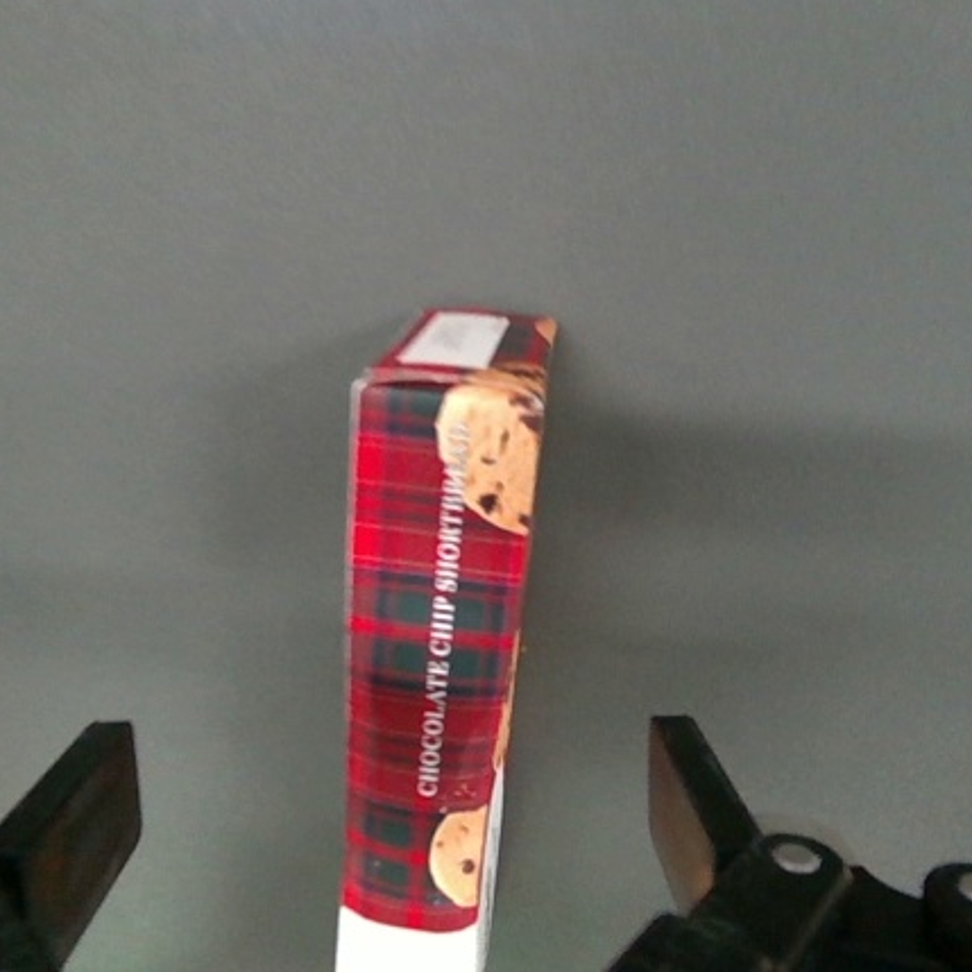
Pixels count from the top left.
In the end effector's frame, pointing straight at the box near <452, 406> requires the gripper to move up.
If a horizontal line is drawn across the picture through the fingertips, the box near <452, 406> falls above it.
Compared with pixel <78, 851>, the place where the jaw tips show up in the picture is higher.
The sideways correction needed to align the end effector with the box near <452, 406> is 0.012 m right.
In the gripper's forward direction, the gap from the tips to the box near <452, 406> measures 0.019 m.
